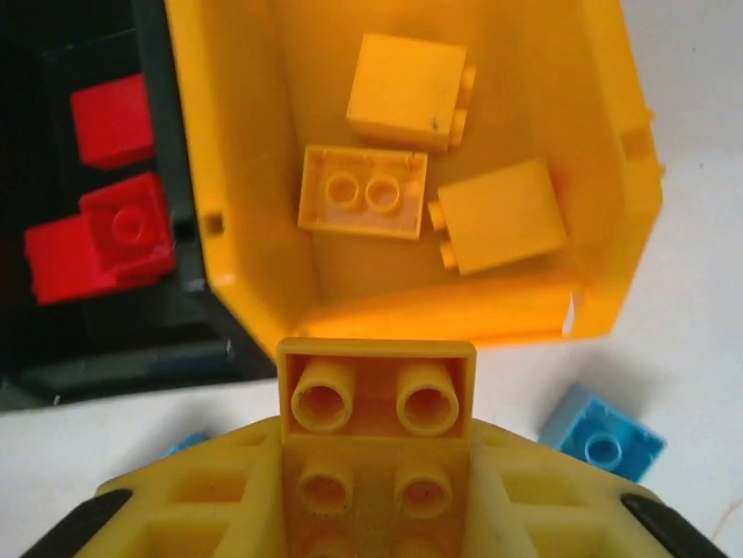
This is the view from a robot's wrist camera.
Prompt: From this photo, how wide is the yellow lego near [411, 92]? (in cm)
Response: 4.3 cm

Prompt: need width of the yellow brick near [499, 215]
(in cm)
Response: 3.8 cm

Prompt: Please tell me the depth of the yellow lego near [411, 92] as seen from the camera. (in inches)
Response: 6.5 in

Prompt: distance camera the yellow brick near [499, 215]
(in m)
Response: 0.162 m

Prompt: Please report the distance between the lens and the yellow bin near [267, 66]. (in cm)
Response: 17.8 cm

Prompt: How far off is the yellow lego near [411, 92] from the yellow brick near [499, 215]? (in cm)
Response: 5.5 cm

